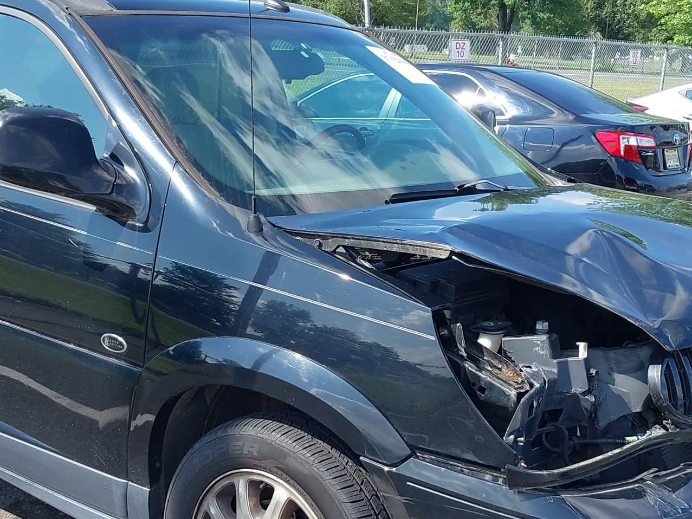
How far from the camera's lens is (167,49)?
357 centimetres

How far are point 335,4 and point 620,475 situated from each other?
238ft

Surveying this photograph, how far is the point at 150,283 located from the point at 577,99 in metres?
7.34

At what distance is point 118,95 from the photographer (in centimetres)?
333

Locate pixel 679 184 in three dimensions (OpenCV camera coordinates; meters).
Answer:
(2.69, -0.60, 9.16)

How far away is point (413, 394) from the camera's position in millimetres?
2626

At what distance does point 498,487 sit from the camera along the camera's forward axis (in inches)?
100

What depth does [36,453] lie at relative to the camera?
3501 mm

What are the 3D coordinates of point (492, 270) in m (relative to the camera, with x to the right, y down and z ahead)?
(0.36, 0.03, 2.74)

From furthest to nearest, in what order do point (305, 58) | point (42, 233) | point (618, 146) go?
point (618, 146) > point (305, 58) > point (42, 233)

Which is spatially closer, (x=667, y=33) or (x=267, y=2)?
(x=267, y=2)

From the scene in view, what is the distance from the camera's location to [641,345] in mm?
2767

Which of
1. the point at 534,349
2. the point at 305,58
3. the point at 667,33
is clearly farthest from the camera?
the point at 667,33

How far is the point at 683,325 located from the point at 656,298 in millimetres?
91

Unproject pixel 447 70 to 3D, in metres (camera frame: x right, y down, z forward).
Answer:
(0.97, -1.80, 10.77)

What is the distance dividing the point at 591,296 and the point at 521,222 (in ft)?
1.35

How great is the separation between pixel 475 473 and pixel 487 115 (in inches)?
275

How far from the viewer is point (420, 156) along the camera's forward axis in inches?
148

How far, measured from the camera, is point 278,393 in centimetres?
282

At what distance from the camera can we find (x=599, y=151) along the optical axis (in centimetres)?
885

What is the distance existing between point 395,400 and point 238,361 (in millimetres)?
465

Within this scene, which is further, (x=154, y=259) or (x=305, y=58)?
(x=305, y=58)

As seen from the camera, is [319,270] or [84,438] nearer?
[319,270]
